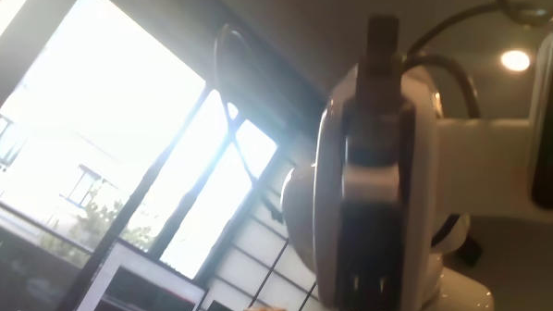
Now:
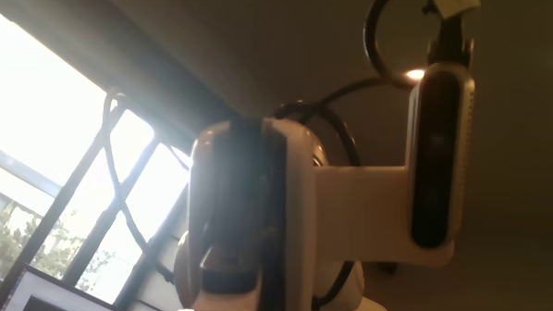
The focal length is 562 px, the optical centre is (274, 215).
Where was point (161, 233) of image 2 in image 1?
[240, 214]
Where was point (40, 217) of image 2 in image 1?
[127, 193]
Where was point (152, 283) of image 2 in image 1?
[229, 261]
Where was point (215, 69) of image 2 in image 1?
[298, 50]
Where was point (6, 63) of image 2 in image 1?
[100, 44]
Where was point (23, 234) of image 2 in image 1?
[110, 210]
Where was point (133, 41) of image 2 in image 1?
[220, 22]
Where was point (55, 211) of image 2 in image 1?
[142, 189]
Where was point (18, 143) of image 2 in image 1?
[109, 122]
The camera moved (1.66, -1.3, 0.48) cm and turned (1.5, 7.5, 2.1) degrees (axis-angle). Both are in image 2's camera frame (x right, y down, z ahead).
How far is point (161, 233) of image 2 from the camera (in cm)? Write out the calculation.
Match in image 1: (240, 214)
Lens distortion: small
Corrected for the turn = (240, 214) rotated by (-1.5, -7.5, -2.1) degrees = (165, 231)
Parallax in x = 165 - 161 = 4 px, too small to triangulate
Estimated depth ≈ 315.4 cm
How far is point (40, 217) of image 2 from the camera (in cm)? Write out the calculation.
Match in image 1: (127, 193)
Lens distortion: small
Corrected for the turn = (127, 193) rotated by (-1.5, -7.5, -2.1) degrees = (45, 214)
Parallax in x = 45 - 40 = 5 px, too small to triangulate
Estimated depth ≈ 281.5 cm
